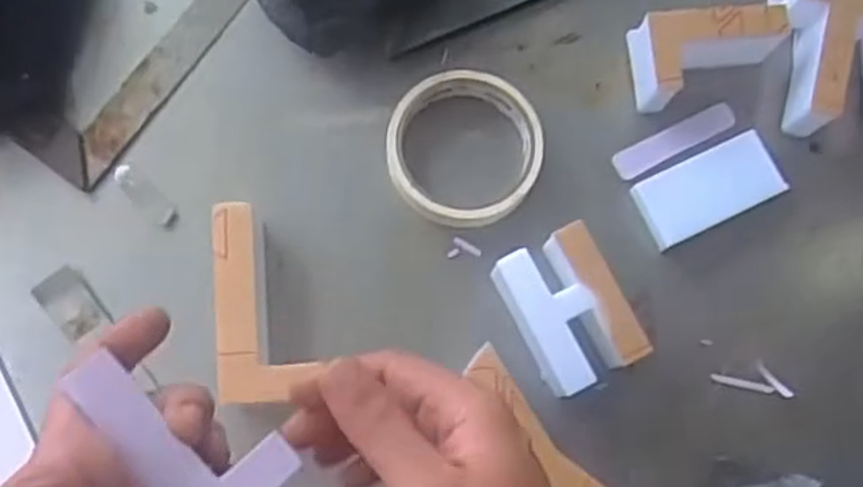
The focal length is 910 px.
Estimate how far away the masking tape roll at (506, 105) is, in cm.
54.1
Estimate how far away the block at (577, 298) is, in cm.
51.8
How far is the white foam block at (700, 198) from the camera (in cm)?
54.6
